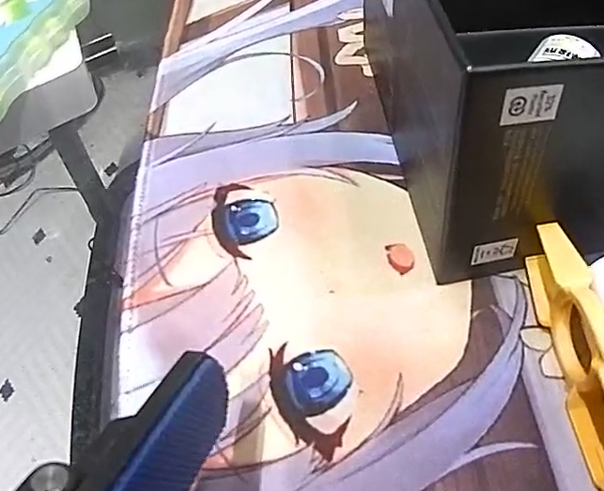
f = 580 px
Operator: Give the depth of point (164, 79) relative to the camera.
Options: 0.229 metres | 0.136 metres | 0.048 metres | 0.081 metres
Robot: 0.229 metres
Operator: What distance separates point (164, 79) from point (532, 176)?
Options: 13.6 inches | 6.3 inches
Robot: 6.3 inches
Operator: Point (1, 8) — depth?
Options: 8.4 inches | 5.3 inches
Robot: 8.4 inches
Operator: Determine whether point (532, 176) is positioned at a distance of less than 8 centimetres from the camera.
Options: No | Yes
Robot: No
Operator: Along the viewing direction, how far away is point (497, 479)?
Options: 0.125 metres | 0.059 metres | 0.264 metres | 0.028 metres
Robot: 0.125 metres
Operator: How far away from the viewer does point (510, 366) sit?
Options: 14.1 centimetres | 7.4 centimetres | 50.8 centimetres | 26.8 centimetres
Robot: 14.1 centimetres
